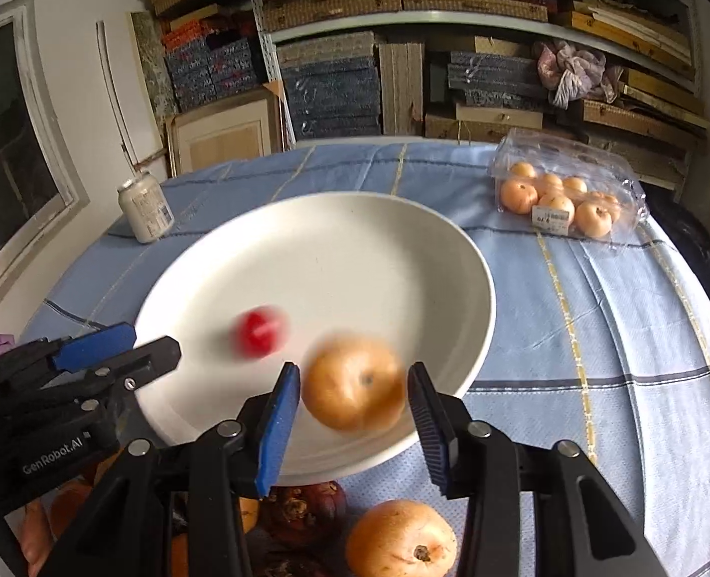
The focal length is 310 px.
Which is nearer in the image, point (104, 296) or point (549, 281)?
point (549, 281)

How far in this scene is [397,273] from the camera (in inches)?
9.39

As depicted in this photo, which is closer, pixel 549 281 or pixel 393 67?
pixel 549 281

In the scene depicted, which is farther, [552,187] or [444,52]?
[444,52]

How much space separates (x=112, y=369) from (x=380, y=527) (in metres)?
0.126

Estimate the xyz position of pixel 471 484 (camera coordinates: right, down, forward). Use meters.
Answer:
(0.030, 0.051, 0.064)

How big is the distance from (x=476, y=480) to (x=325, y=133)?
1.340m

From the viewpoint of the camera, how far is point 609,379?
14.7 cm

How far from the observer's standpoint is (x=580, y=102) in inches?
27.72

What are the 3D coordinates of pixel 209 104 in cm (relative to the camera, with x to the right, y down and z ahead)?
(-65.0, -83.5, 109.9)

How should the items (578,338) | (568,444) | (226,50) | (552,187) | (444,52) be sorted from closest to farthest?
(568,444), (578,338), (552,187), (444,52), (226,50)

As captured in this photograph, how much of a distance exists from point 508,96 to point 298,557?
127.9cm

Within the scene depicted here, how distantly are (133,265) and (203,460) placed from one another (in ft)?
1.224

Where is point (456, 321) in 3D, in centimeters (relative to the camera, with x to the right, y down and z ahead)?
(6.2, 2.0, 18.1)

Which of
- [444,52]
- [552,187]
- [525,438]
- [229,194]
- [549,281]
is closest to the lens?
[525,438]

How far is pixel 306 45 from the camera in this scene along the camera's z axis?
93.3cm

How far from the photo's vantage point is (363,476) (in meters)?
0.140

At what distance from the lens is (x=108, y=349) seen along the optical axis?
0.460 ft

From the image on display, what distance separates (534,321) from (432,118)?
109.4 centimetres

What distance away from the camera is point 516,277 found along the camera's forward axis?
228 mm

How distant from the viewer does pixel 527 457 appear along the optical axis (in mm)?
69

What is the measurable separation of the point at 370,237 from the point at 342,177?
0.554 feet

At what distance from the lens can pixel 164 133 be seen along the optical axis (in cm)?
119.8
